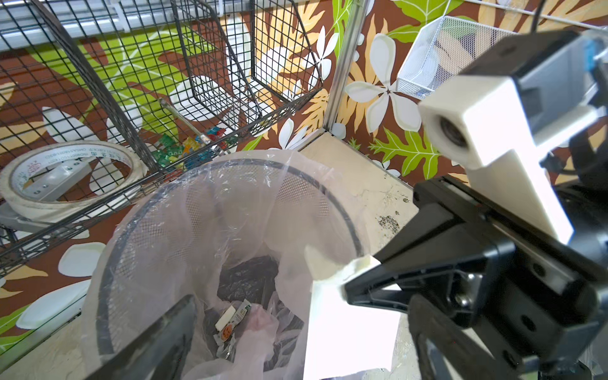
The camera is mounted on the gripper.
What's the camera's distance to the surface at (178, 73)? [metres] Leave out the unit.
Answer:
0.312
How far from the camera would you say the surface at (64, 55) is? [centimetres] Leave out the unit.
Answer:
21.8
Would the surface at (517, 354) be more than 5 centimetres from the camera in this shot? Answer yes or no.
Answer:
yes
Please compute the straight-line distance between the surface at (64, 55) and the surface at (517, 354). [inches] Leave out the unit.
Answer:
16.7
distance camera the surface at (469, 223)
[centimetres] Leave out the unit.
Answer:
11.9
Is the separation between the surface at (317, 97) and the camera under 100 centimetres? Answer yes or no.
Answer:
yes
